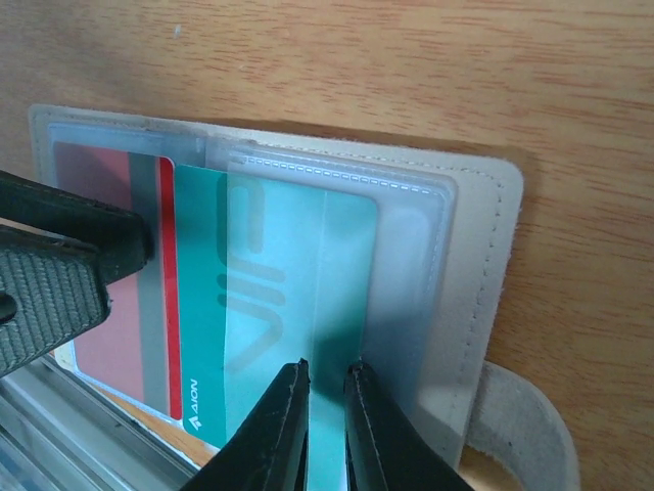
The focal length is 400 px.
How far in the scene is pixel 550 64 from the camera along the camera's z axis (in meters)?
0.068

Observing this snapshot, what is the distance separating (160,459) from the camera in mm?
180

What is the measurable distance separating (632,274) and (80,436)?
0.735 feet

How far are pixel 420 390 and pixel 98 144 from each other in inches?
4.48

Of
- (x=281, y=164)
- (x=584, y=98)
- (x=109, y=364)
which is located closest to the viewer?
(x=584, y=98)

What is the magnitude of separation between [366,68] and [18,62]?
13.7cm

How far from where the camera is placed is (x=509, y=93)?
72 mm

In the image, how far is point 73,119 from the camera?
5.07 inches

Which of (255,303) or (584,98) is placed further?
(255,303)

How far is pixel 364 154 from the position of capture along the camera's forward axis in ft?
0.275

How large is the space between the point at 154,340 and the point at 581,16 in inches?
5.15

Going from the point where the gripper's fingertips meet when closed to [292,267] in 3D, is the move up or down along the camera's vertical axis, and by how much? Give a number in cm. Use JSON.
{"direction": "up", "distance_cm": 2.8}

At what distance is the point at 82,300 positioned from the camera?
0.257 ft

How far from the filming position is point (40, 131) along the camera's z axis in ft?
0.455

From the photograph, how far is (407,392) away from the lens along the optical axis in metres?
0.088

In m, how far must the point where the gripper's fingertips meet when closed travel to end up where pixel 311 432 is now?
0.016

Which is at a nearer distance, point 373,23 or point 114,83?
point 373,23

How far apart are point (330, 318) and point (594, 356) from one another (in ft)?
0.172

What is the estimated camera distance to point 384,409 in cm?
6.9

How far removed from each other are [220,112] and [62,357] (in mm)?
123

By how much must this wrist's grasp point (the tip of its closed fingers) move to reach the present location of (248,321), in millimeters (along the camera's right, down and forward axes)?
(-20, -13, 9)

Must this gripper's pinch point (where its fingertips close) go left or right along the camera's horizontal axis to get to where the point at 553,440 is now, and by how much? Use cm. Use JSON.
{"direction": "right", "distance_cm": 4.4}

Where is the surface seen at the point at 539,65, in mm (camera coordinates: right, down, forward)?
(37, -30, 68)

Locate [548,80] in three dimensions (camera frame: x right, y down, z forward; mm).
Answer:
(38, -28, 68)

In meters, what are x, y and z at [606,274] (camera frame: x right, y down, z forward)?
(0.050, 0.006, 0.070)

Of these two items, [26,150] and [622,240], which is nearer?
[622,240]

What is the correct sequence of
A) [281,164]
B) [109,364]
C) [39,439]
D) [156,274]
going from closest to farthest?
[281,164] < [156,274] < [109,364] < [39,439]
